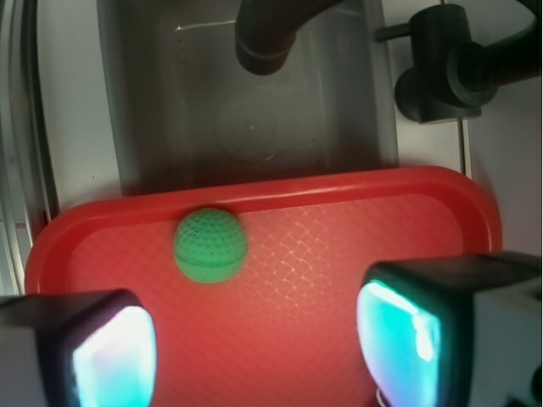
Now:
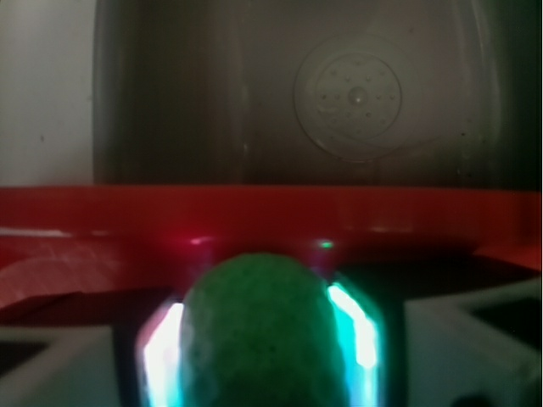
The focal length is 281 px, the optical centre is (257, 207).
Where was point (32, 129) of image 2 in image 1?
[85, 175]
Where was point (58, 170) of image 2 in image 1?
[102, 193]
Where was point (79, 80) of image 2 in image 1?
[105, 150]
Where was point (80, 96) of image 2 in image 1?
[107, 158]
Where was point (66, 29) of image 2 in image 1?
[92, 125]
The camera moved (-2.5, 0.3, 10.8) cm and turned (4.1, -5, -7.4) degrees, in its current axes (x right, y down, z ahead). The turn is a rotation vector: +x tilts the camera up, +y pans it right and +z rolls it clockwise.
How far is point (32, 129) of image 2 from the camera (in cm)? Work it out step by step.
In image 1: (85, 175)
Lens distortion: too large to triangulate
Depth ≈ 8.0 cm
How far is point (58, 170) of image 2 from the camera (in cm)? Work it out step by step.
In image 1: (102, 193)
Lens distortion: too large to triangulate
Depth ≈ 8.1 cm
